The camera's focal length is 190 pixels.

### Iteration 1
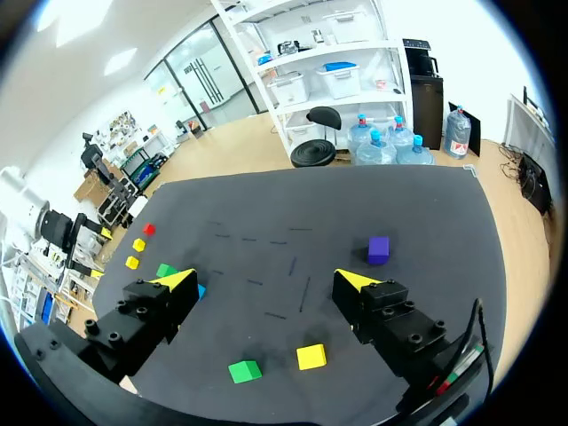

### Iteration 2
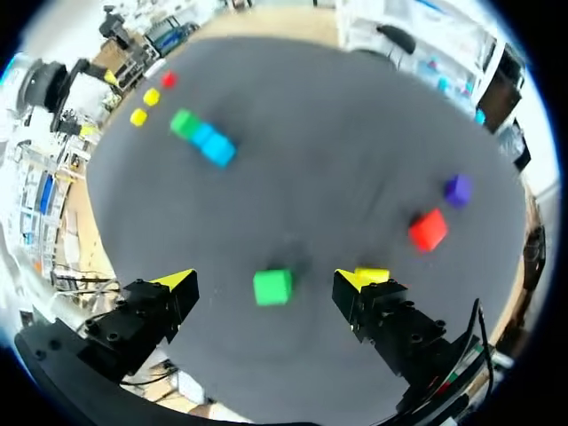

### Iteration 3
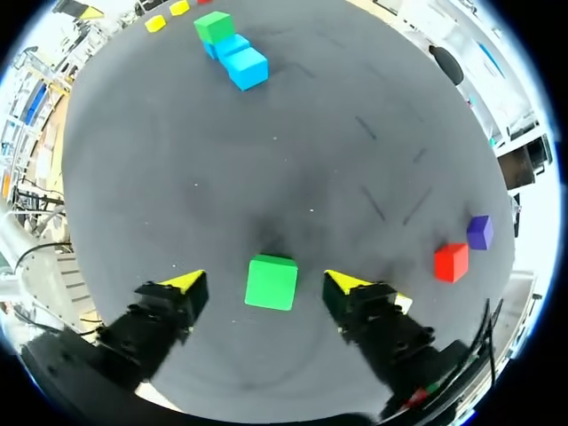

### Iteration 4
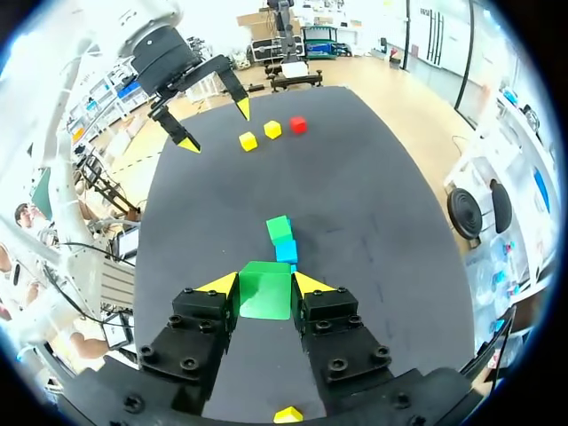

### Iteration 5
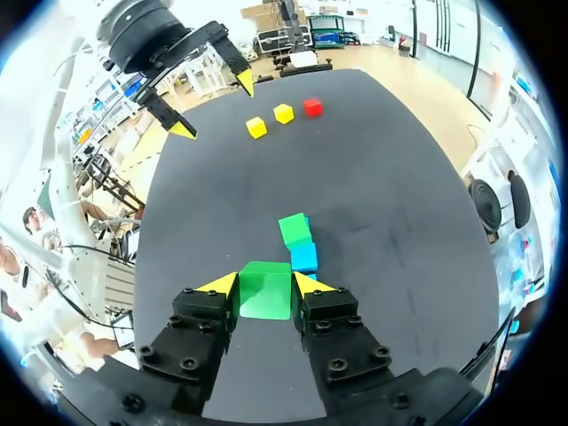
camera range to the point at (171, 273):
0.274 meters.
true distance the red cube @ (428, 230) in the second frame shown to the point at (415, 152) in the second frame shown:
0.115 meters.
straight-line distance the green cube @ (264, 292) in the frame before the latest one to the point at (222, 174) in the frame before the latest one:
0.351 meters.
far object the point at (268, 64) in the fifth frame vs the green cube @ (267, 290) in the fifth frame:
The point at (268, 64) in the fifth frame.
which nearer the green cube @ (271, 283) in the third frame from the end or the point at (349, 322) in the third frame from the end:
The point at (349, 322) in the third frame from the end.
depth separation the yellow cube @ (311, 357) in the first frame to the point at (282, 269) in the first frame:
0.134 meters.
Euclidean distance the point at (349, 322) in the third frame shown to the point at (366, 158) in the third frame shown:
0.132 meters.
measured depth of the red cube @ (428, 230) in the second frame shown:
0.140 meters.
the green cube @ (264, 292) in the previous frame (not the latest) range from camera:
0.101 meters.
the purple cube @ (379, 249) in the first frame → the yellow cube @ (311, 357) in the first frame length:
0.169 meters.
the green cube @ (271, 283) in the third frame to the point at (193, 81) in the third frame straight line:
0.216 meters.
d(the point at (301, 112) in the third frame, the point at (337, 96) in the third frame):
0.045 meters.
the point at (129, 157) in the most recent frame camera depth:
1.986 meters.
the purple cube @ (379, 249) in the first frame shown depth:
0.225 meters.
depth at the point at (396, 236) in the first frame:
0.255 meters.
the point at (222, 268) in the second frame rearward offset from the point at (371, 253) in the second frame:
0.038 meters.
